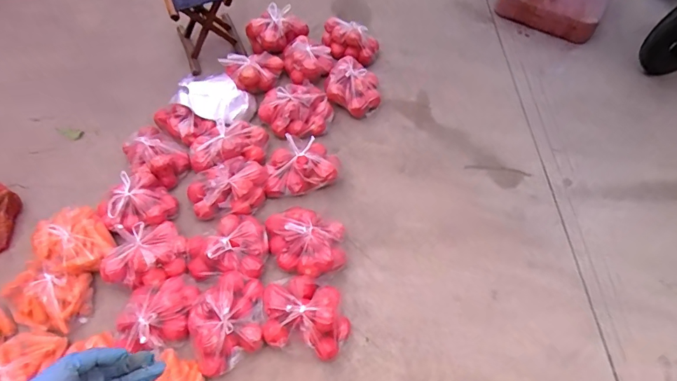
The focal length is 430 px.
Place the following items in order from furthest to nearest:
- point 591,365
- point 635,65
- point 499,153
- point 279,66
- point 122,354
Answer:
point 279,66
point 635,65
point 499,153
point 591,365
point 122,354

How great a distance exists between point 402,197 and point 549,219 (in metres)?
0.549

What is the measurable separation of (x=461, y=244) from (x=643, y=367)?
63.7 centimetres

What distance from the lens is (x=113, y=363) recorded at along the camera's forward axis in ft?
1.504

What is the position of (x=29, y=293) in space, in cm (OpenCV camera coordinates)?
(-103.8, 34.7, 146.0)

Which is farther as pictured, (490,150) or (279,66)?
(279,66)

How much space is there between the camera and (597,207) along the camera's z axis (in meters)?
1.648

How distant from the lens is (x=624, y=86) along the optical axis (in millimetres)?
2022

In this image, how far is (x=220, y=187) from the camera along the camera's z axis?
5.865ft

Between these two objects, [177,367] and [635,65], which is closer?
[177,367]

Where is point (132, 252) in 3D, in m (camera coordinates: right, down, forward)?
(-0.745, 0.224, 1.568)

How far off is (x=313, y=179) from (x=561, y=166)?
3.315 feet

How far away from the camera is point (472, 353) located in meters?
1.358

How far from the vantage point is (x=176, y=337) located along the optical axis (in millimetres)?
1404

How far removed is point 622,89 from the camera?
2.011m

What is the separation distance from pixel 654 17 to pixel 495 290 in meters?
1.828

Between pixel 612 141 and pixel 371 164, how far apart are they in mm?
1032

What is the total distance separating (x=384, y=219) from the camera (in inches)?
66.12

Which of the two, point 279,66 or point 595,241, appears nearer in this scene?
point 595,241

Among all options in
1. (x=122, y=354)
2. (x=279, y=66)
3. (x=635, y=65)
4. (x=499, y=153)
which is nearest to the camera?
(x=122, y=354)

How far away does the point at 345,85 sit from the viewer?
2.162m

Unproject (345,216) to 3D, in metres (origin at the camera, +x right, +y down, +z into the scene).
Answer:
(0.026, 0.104, 1.724)

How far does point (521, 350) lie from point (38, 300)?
5.173 feet
